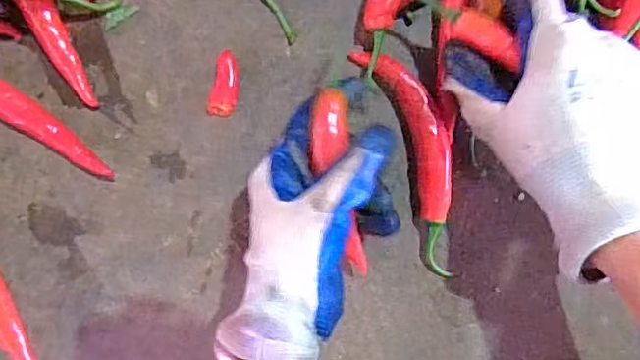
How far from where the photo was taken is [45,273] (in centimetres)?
40.8

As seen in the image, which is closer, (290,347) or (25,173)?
(290,347)

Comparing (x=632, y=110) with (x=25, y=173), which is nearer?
(x=632, y=110)

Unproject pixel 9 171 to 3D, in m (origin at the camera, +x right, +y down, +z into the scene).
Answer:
(-0.218, -0.006, 0.402)

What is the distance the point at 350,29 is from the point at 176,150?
14.3cm

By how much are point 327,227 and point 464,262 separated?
0.137 metres

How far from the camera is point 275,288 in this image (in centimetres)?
29.3

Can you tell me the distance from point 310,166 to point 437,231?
10.4 cm

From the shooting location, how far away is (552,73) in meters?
0.284

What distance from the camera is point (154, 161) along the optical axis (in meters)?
0.394

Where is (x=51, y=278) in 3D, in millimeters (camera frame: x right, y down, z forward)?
(-191, 70, 408)

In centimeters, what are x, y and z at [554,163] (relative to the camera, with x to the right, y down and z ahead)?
(11.5, -0.8, 28.3)

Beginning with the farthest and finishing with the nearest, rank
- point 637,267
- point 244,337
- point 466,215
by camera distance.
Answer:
point 466,215, point 244,337, point 637,267

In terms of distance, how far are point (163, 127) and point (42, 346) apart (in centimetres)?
18.1

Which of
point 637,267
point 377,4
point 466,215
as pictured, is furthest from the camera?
point 466,215

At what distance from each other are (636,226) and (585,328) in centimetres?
14.5

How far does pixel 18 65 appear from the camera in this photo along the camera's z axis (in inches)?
15.85

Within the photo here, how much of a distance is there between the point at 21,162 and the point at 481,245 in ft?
1.055

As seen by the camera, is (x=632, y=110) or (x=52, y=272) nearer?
(x=632, y=110)

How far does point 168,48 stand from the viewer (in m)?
0.383

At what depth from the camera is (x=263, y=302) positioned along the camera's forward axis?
0.962 feet

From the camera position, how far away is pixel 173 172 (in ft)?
1.292

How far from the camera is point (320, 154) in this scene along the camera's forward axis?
0.326 m
